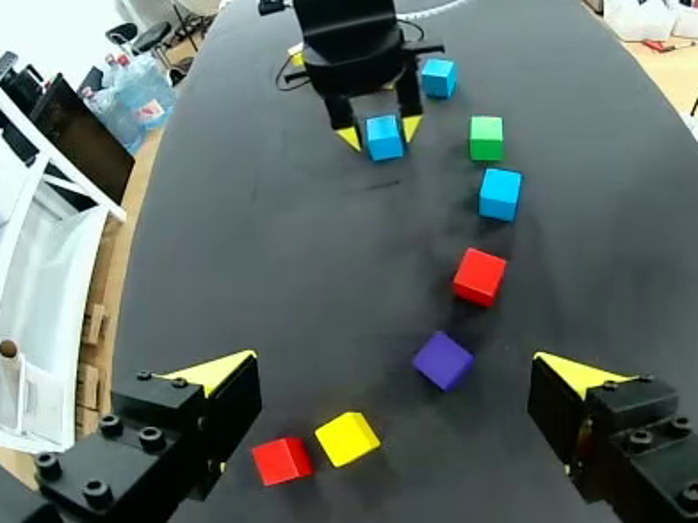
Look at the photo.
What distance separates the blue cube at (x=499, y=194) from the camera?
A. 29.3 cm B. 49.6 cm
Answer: A
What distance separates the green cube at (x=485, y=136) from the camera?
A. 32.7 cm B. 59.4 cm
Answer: A
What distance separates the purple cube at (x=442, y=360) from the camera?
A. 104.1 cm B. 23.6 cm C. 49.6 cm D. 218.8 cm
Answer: B
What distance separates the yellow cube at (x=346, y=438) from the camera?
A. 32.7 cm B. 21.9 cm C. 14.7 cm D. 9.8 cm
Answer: B
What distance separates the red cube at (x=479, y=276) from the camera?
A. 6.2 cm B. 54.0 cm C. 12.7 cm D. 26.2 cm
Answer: D
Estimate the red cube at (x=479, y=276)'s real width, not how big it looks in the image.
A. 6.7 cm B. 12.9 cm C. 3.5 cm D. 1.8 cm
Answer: C
